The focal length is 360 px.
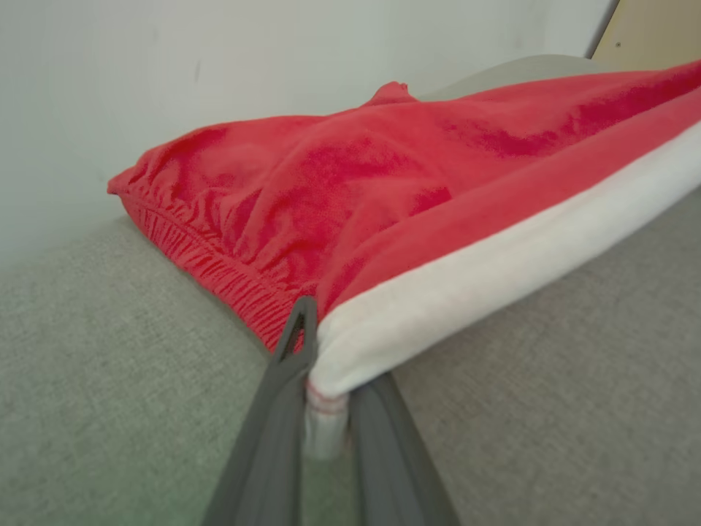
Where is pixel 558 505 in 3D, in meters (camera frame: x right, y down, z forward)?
(0.056, 0.066, 0.101)

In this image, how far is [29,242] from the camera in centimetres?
29.2

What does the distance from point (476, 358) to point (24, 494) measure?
14.6 centimetres

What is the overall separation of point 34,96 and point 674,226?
1.394ft

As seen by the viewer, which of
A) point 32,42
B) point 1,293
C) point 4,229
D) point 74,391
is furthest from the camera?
point 4,229

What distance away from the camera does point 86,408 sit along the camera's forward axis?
110mm

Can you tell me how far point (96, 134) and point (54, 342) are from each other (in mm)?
233

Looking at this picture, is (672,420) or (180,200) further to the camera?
(180,200)

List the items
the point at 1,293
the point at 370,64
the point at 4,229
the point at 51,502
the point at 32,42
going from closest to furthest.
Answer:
the point at 51,502
the point at 1,293
the point at 32,42
the point at 4,229
the point at 370,64

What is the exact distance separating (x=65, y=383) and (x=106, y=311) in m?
0.034

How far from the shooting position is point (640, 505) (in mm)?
103

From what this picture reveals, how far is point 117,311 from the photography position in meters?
0.142

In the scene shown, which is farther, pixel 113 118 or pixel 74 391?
pixel 113 118

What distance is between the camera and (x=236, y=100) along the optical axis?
1.167 feet

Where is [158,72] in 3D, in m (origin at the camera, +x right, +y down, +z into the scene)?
(-0.166, -0.166, 0.292)

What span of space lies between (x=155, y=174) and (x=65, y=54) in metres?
0.157

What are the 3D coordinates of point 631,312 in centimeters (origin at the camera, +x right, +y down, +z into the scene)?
(11.4, 2.0, 15.3)

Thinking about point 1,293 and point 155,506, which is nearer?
point 155,506

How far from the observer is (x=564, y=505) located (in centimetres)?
10.1

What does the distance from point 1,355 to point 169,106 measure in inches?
10.39

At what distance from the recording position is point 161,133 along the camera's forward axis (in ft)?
1.057

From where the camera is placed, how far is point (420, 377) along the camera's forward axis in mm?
125

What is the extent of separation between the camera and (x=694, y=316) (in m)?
0.154
